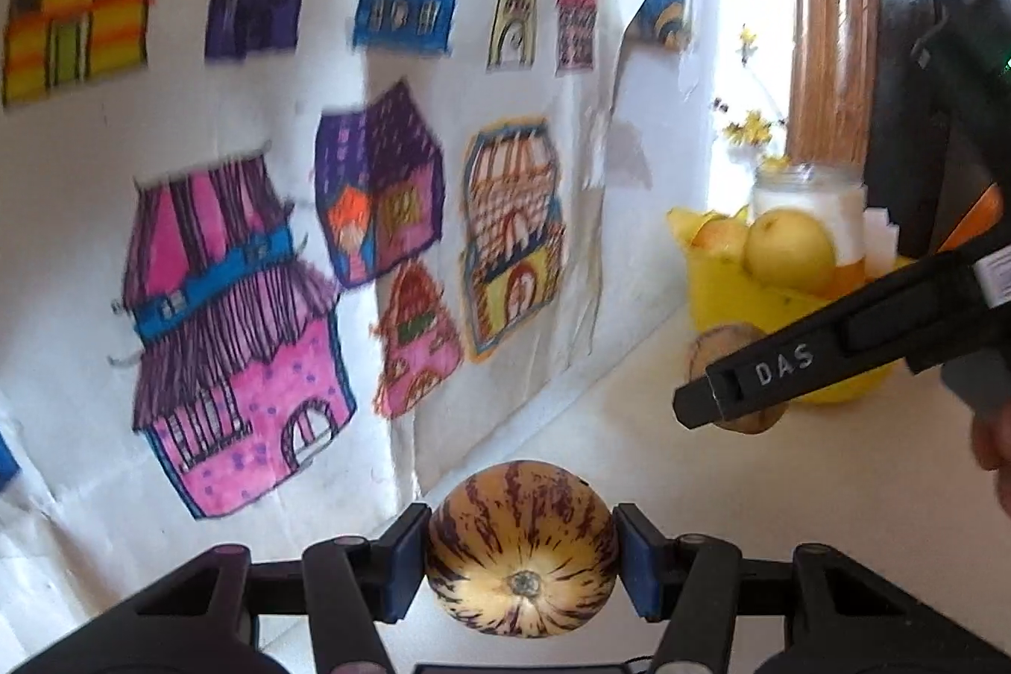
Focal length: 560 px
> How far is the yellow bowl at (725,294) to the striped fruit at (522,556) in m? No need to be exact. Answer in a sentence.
It's about 0.27m.
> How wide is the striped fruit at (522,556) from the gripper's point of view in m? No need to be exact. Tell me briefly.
About 0.05m.
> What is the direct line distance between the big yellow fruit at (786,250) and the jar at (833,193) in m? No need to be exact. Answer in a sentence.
It comes to 0.07m.
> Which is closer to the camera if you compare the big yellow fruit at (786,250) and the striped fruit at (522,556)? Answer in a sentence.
The striped fruit is closer.
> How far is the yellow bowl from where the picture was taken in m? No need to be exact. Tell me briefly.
Maybe 0.34m.
